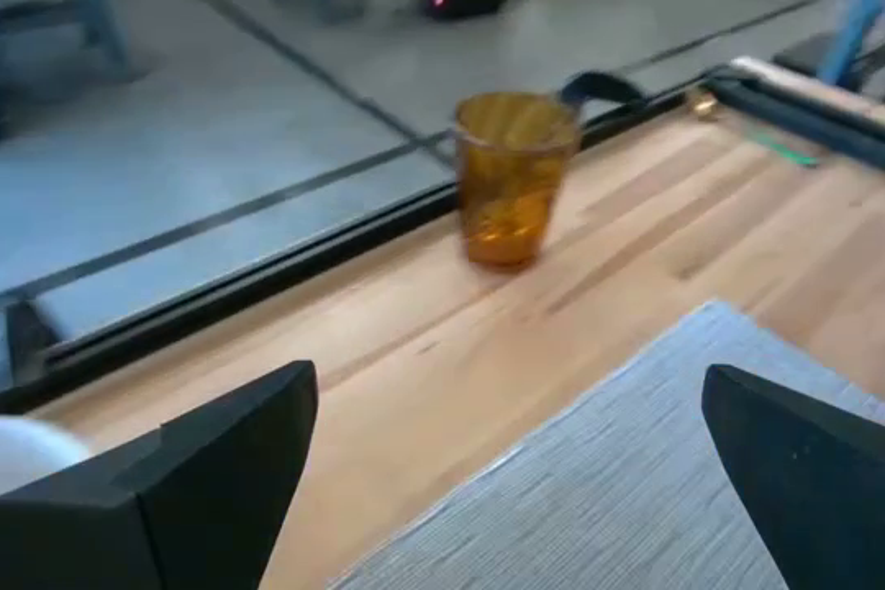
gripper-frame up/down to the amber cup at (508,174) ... up by 1.0 centimeters
